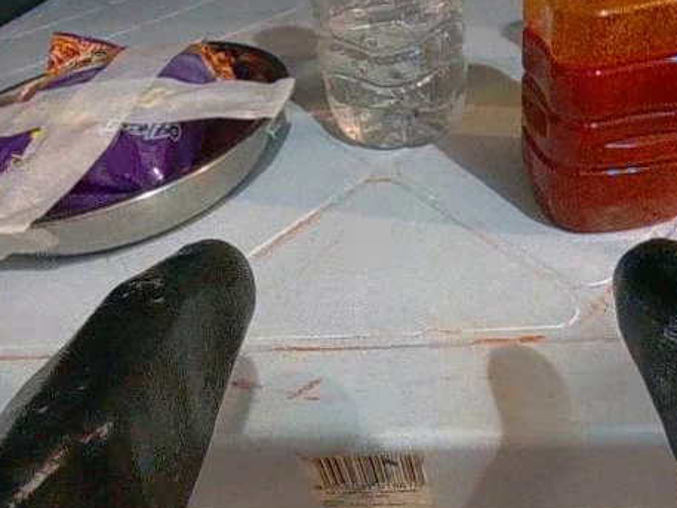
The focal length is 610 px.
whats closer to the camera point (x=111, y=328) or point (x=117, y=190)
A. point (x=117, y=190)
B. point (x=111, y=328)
B. point (x=111, y=328)
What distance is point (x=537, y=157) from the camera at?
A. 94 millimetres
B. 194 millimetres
B. 194 millimetres
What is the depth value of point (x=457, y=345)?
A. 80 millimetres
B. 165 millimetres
B. 165 millimetres
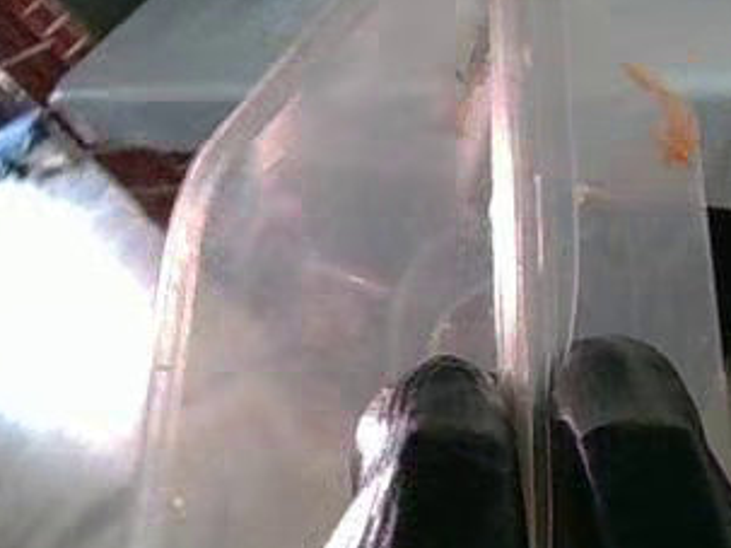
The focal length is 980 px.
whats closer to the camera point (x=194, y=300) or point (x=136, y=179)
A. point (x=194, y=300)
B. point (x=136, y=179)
A. point (x=194, y=300)
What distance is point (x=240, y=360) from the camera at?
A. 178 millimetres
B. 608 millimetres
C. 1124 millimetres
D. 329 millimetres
A. 178 millimetres
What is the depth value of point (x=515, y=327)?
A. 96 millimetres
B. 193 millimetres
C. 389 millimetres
A. 96 millimetres
